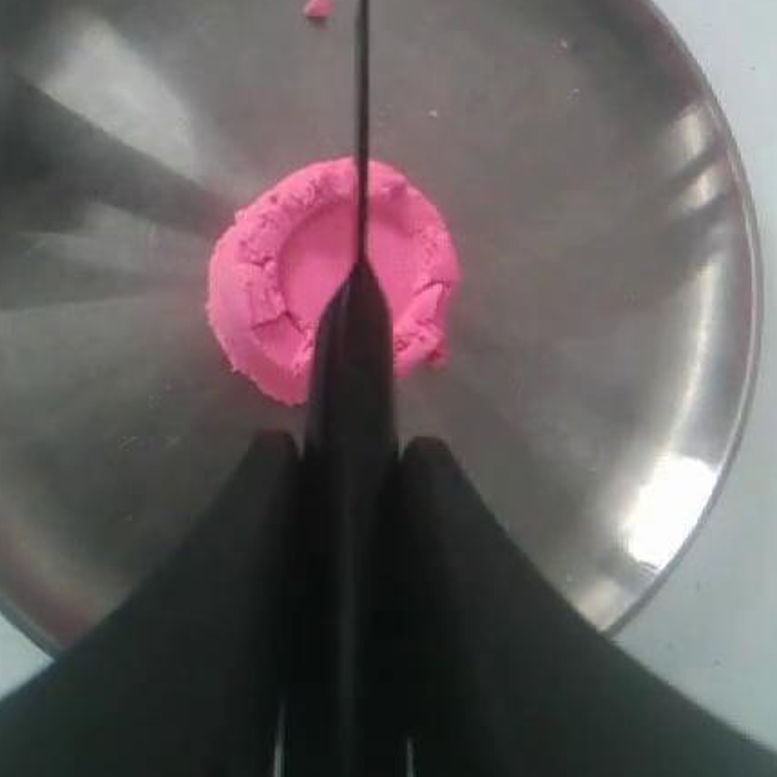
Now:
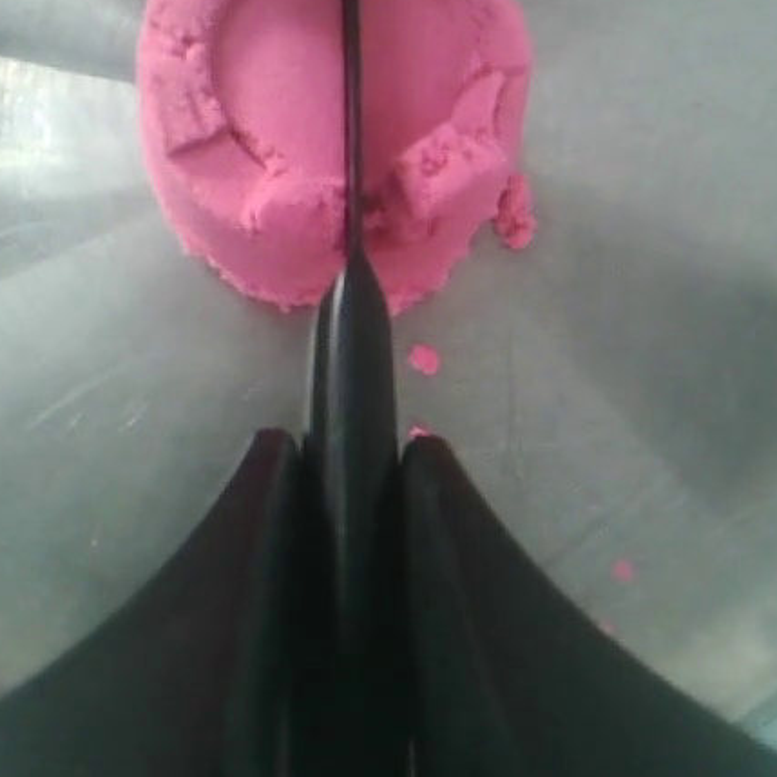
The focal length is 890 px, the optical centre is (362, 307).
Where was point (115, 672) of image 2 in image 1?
on the gripper
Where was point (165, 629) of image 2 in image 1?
on the gripper
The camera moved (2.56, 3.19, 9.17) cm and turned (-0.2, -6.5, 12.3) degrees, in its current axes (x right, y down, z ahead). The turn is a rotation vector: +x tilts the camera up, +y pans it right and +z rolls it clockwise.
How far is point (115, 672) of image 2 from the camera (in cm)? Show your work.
Same point in image 1: it moves with the camera, so can't triangulate
Estimated depth ≈ 7.0 cm
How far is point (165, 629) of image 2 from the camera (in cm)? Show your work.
Same point in image 1: it moves with the camera, so can't triangulate
Estimated depth ≈ 7.6 cm
